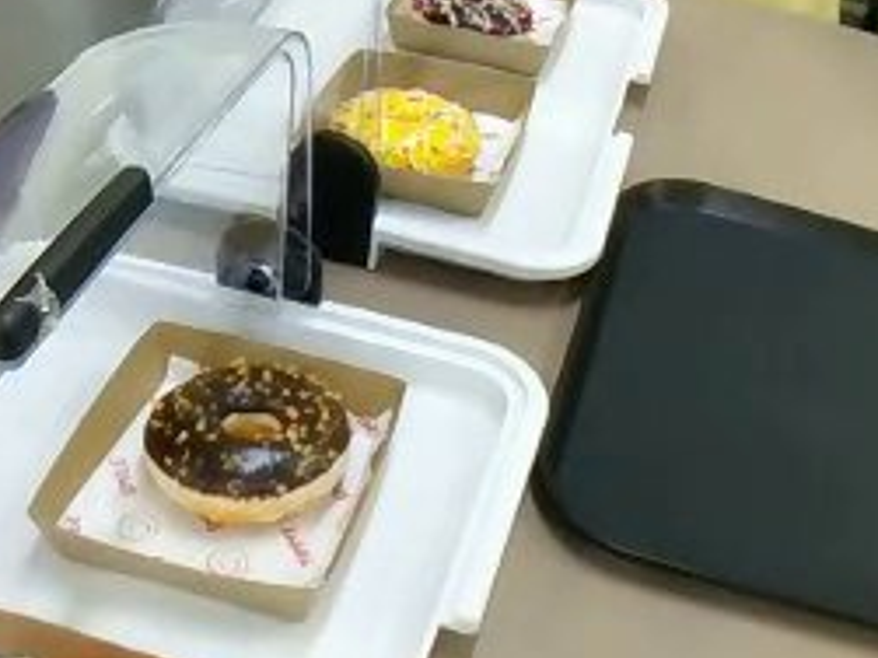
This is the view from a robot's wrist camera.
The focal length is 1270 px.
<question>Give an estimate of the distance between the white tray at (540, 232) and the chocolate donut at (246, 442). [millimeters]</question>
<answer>273 mm</answer>
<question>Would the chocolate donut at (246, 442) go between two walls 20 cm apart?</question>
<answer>Yes</answer>
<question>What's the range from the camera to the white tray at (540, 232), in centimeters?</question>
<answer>74.4 cm</answer>
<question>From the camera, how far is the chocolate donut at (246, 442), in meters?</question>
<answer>0.565 m</answer>
